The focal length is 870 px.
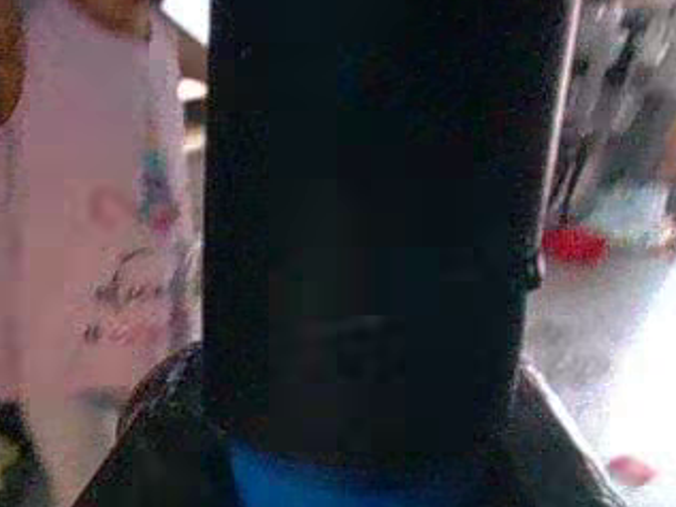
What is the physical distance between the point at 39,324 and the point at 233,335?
29.64 inches

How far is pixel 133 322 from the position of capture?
0.772m

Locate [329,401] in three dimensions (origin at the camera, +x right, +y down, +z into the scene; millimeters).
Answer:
(-1, 10, 58)

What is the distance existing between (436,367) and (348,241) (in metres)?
0.010

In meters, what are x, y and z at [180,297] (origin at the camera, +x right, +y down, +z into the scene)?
(-0.151, 0.042, 0.811)

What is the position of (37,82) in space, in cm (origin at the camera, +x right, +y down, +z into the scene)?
(-25.2, -14.3, 71.7)

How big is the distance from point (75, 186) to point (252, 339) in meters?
0.713

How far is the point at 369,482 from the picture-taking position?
5.9cm

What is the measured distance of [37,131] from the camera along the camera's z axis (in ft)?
2.370

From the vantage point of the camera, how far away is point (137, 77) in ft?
2.467

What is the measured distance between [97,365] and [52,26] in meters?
0.296

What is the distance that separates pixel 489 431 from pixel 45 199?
0.723 metres

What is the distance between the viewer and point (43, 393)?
782 mm

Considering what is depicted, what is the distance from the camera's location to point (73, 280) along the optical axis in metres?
0.752

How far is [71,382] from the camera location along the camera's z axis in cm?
77.3

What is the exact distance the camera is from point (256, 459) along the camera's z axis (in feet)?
0.204

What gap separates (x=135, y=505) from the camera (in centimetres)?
6.0
